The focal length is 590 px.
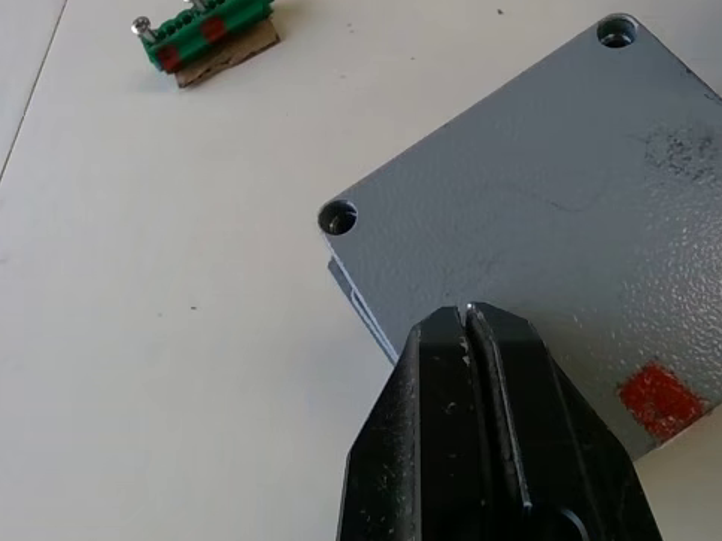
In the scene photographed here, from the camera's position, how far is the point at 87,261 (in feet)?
0.68

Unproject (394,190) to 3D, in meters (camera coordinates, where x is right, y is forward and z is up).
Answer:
(0.007, 0.115, 0.016)

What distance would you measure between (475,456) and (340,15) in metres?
0.19

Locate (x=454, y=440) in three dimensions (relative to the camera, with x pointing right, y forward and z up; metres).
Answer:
(0.010, 0.062, -0.018)

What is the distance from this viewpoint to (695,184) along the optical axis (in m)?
0.10

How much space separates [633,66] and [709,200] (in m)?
0.03

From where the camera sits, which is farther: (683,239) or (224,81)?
(224,81)

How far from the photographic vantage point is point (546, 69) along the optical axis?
11.5 centimetres

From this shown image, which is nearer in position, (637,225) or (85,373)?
(637,225)

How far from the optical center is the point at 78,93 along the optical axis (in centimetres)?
23.0

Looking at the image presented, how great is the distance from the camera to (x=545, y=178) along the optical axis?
10.8 centimetres

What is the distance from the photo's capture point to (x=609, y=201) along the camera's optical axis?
103 mm

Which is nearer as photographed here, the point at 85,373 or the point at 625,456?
the point at 625,456

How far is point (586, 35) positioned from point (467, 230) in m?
0.05

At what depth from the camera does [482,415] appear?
6.9cm

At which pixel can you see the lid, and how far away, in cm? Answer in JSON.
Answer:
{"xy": [586, 209], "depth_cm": 10.3}

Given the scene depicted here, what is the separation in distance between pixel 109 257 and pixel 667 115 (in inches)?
6.85

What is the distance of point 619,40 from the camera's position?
0.12m
